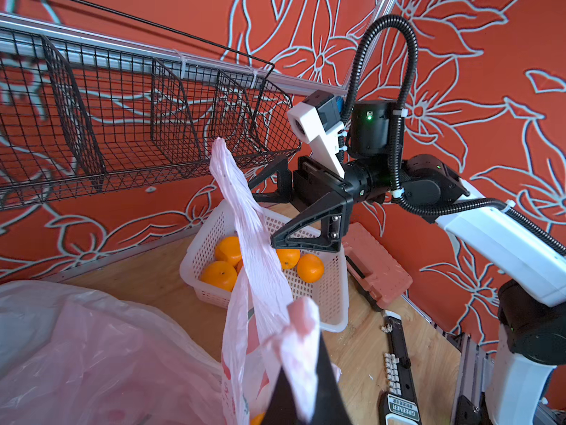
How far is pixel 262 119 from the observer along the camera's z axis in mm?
611

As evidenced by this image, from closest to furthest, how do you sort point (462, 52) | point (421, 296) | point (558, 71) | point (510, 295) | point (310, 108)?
point (310, 108) → point (510, 295) → point (558, 71) → point (462, 52) → point (421, 296)

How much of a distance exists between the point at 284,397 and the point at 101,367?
42.1cm

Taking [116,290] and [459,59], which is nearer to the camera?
[116,290]

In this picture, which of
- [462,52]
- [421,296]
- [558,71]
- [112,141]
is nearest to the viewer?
[112,141]

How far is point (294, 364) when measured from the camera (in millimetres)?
69

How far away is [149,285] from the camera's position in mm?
524

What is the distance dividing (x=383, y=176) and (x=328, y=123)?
0.328ft

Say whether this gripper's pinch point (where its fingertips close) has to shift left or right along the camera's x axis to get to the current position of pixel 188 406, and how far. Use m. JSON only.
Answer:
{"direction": "left", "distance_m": 0.151}

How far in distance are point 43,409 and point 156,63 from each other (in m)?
0.443

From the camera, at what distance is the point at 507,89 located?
51.3 centimetres

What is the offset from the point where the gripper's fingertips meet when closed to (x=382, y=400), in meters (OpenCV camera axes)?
(0.201, 0.321, 0.394)

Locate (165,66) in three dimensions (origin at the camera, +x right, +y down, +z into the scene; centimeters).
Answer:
(-16.7, -19.8, 35.6)

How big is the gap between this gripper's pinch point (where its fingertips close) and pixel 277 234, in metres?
0.131

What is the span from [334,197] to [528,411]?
0.486m

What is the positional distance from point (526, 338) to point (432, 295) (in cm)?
50.2

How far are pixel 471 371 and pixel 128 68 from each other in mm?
986

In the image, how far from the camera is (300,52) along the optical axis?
1.850 ft

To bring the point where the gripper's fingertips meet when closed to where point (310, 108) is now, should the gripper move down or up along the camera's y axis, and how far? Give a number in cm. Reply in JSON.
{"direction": "up", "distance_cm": 13.5}

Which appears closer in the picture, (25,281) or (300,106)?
(300,106)

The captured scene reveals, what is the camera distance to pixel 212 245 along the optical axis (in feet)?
1.906

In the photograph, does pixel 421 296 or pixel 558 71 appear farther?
pixel 421 296

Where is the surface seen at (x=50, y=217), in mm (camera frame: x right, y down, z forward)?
(-378, 7, 433)

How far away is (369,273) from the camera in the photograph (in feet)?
2.286

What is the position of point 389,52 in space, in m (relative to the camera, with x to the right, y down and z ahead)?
(0.324, -0.454, 0.678)

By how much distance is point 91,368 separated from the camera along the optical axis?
361 millimetres

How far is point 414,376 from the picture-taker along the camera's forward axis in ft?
1.832
